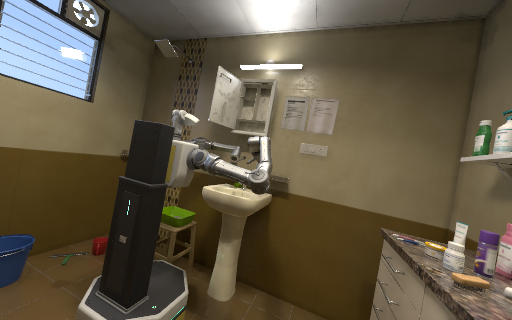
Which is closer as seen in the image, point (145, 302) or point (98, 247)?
point (145, 302)

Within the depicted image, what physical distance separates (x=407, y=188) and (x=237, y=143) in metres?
1.40

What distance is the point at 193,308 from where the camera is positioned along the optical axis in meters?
1.34

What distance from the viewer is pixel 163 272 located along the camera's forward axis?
4.207ft

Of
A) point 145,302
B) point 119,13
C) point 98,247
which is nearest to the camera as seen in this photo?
point 145,302

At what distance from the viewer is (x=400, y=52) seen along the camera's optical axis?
140.4cm

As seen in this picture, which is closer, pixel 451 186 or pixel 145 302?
pixel 145 302

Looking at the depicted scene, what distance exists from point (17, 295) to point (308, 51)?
2.74m

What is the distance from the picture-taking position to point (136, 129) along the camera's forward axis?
101.8 centimetres

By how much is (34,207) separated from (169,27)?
2.05 metres

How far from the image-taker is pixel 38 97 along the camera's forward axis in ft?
4.78

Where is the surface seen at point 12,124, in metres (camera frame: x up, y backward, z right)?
(0.259, -1.361, -1.775)

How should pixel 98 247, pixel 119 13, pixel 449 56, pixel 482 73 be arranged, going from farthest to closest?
pixel 119 13, pixel 98 247, pixel 449 56, pixel 482 73

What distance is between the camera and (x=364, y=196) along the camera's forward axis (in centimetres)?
142.4

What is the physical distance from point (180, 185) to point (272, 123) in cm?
97.2

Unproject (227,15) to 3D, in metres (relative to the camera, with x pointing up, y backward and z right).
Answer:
(1.275, -1.647, -0.251)

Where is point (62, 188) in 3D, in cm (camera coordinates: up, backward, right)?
(-25.7, -168.5, -174.7)

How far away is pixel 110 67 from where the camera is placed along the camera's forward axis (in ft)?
6.16

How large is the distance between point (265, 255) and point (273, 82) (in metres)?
1.51

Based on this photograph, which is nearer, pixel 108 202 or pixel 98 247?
pixel 98 247

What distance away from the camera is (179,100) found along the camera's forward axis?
2092mm

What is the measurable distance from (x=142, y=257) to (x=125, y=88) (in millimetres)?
1876

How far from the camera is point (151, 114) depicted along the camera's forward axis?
2223 millimetres
